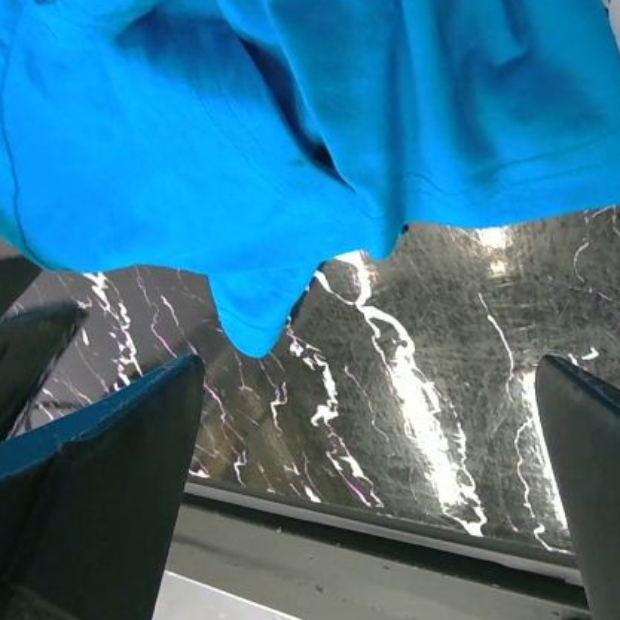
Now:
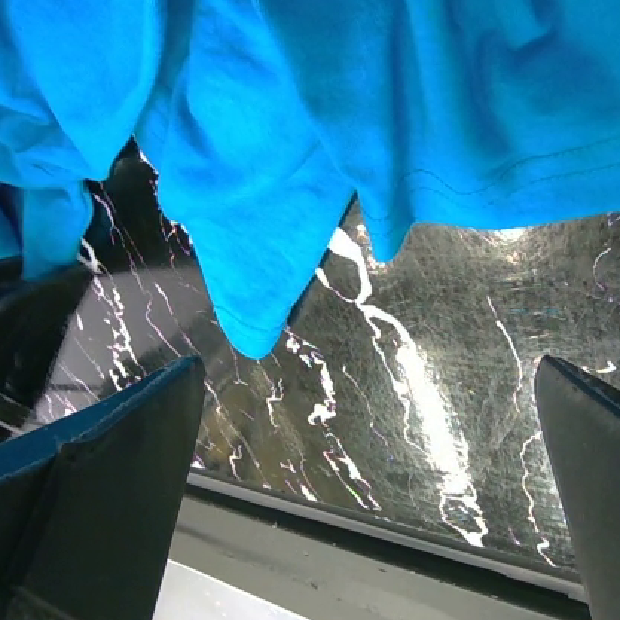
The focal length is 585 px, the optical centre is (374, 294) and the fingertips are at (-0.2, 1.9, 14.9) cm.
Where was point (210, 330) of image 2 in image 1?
[215, 338]
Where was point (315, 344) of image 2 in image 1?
[318, 346]
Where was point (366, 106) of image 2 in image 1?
[367, 113]
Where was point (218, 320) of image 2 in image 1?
[222, 325]
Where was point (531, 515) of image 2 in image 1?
[527, 501]
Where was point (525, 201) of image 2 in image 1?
[506, 202]
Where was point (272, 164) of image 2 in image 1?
[278, 168]
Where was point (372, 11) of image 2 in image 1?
[375, 27]
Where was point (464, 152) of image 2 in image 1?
[452, 157]
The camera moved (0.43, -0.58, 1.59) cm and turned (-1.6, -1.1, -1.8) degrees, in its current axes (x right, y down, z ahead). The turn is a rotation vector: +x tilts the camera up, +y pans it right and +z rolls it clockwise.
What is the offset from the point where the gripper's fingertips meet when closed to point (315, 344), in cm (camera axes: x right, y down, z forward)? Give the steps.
In image 1: (318, 346)
Lens distortion: small
Without the rotation = (318, 346) rotated by (1.6, 1.1, 1.8) degrees = (328, 328)
Disparity in y = 328 - 344 = -16 px
Pixels from centre = 328 - 294 = 34 px
Depth = (focal length * move down - pixels from centre * move ahead) / disparity = (585 * (-0.58) - 34 * 1.59) / (-16) = (-339.3 - 54.06) / (-16) = -393.36 / (-16) = 24.6 cm
Right of the camera = (x - centre x) * depth / focal length = (315 - 374) * 24.6 / 585 = -2.5 cm
Down from the camera = (y - centre y) * depth / focal length = (344 - 294) * 24.6 / 585 = 2.1 cm
Offset = (right, down, depth) - fingertips = (-2.5, 2.1, 24.6) - (-0.2, 1.9, 14.9) = (-2.3, 0.2, 9.7) cm
Between the fingers? no
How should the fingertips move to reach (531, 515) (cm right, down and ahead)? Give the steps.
In image 1: (527, 501)
Lens distortion: small
Without the rotation = (527, 501) rotated by (1.6, 1.1, 1.8) degrees = (531, 489)
Disparity in y = 489 - 515 = -26 px
Pixels from centre = 489 - 294 = 195 px
Depth = (focal length * move down - pixels from centre * move ahead) / disparity = (585 * (-0.58) - 195 * 1.59) / (-26) = (-339.3 - 310.05) / (-26) = -649.35 / (-26) = 25.0 cm
Right of the camera = (x - centre x) * depth / focal length = (531 - 374) * 25.0 / 585 = 6.7 cm
Down from the camera = (y - centre y) * depth / focal length = (515 - 294) * 25.0 / 585 = 9.4 cm
Offset = (right, down, depth) - fingertips = (6.7, 9.4, 25.0) - (-0.2, 1.9, 14.9) = (6.9, 7.5, 10.1) cm
Between the fingers? no
